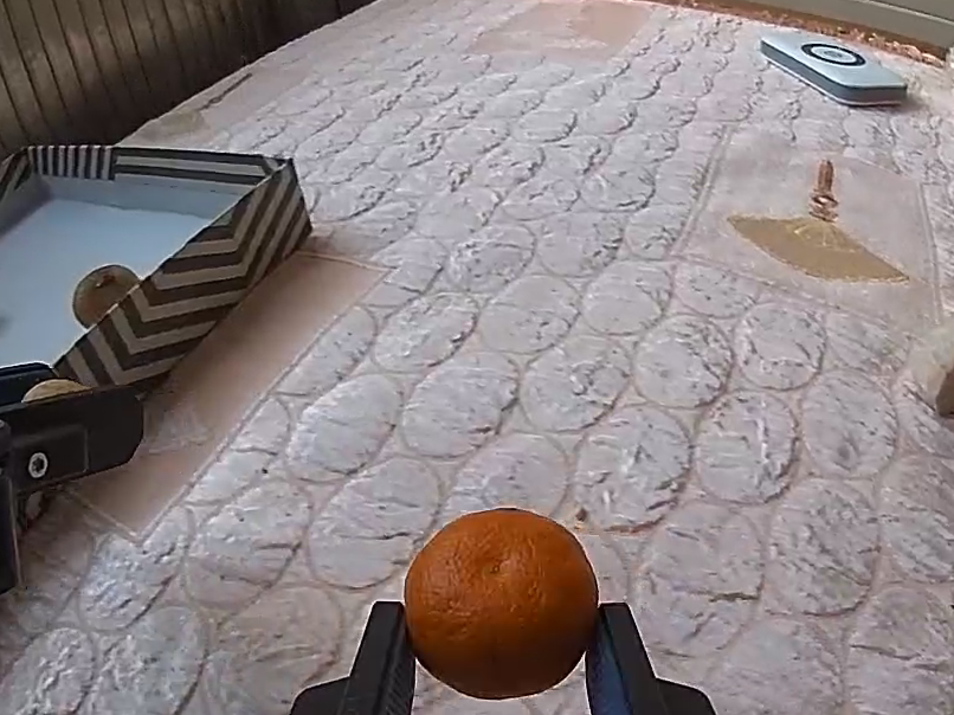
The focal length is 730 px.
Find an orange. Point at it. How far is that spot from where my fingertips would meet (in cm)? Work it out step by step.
Where the fingertips would meet: at (491, 643), depth: about 12.9 cm
Orange: at (503, 592), depth: about 10.7 cm
Forward = object depth - fingertip depth = 10.7 - 12.9 = -2.2 cm
Right of the fingertips: about 0.2 cm
Down from the fingertips: about -1.4 cm
Total distance = sqrt(forward^2 + right^2 + down^2) = sqrt((-2.2)^2 + 0.2^2 + (-1.4)^2) = 2.6 cm
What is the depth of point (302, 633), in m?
0.169
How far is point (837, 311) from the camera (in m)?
0.234
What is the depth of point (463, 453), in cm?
20.4
